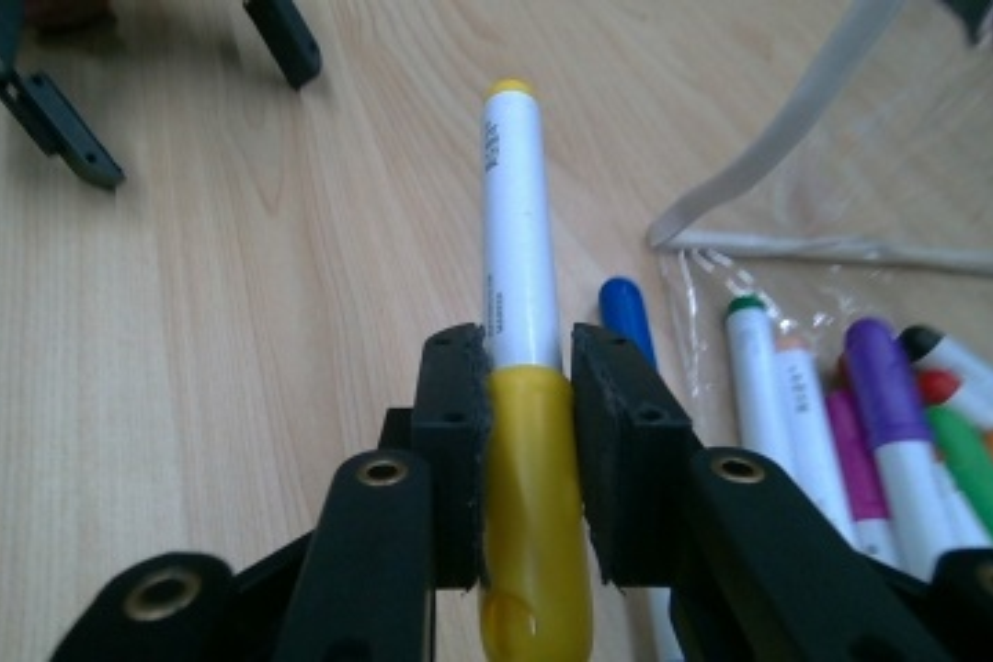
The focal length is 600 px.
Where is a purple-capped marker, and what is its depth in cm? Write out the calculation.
Location: (897, 431)
Edge pixels: (873, 455), (931, 437)
Size in the image = √((931 − 873)² + (455 − 437)²) = 61 px
Actual size ≈ 1.9 cm
Distance from the camera = focal length × actual size / size in the image = 600 × 1.9 / 61 = 18.7 cm
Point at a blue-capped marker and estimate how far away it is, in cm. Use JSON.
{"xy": [622, 299], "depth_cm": 21.7}
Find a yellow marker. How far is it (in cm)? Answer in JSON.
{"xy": [536, 597], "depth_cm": 8.0}
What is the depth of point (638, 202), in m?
0.266
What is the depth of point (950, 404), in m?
0.214
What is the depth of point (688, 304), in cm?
23.8
